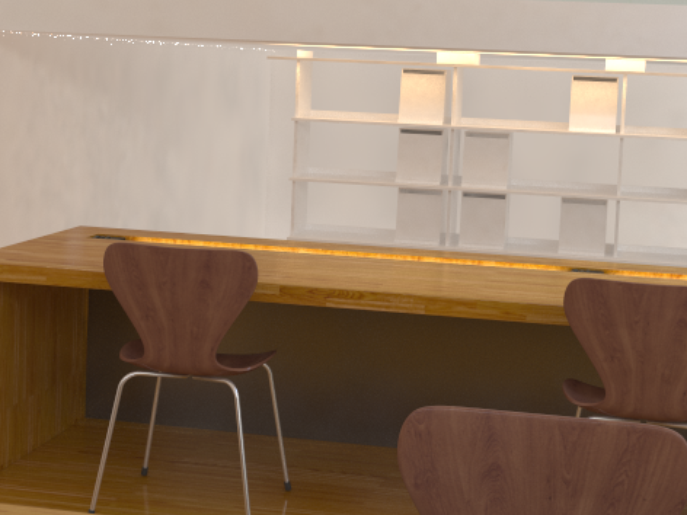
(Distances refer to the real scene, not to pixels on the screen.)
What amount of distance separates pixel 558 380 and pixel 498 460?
83.0 inches

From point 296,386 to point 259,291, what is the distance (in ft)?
2.76

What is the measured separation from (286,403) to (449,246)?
10.2ft

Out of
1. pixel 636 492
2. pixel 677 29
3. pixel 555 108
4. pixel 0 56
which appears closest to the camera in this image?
pixel 636 492

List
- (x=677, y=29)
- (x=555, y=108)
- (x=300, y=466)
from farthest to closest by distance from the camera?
(x=555, y=108), (x=677, y=29), (x=300, y=466)

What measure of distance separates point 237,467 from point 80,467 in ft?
1.42

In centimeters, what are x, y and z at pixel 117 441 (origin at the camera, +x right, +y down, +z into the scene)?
(-67, 54, 392)

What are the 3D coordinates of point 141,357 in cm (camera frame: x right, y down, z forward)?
(-51, 25, 335)

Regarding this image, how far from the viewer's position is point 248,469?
12.2 feet

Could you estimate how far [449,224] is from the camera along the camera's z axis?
6.99 m

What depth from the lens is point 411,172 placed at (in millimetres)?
7022

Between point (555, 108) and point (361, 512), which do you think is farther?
point (555, 108)

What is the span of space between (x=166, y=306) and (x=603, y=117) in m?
4.12

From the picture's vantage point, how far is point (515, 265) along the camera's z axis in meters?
3.68

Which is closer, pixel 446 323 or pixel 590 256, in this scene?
pixel 446 323

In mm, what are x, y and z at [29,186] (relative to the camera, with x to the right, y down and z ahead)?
(-1663, -378, 6901)

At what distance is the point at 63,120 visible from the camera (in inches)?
285

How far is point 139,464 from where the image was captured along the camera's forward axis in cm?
371

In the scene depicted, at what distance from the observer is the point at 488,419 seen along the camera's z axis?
175 centimetres

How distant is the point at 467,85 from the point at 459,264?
7.52 metres

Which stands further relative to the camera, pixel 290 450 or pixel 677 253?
pixel 677 253

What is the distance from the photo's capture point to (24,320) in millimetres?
3672

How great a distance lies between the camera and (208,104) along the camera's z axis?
9.70 m
